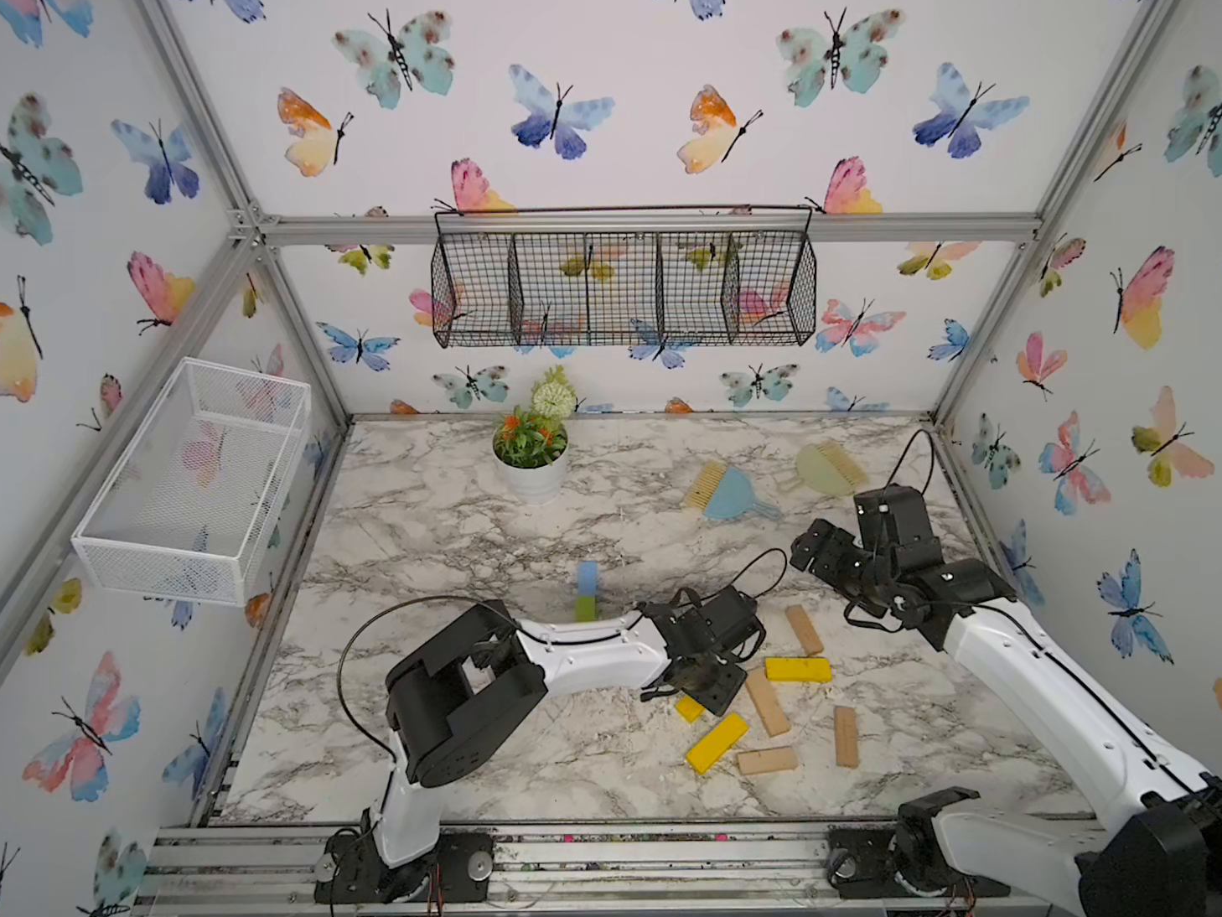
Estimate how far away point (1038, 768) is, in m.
0.827
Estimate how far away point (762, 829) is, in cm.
79.1
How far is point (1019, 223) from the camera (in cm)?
94.6
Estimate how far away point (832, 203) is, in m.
0.948
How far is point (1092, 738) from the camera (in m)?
0.447
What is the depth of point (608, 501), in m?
1.112
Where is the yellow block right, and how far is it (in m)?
(778, 667), 0.908 m
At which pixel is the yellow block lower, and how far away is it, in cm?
(717, 742), 84.4 cm
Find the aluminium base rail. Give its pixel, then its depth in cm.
(568, 862), 76.2 cm
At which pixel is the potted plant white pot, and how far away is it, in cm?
(530, 446), 97.6 cm
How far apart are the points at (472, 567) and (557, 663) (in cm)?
53.9
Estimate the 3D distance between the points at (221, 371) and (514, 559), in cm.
48.7
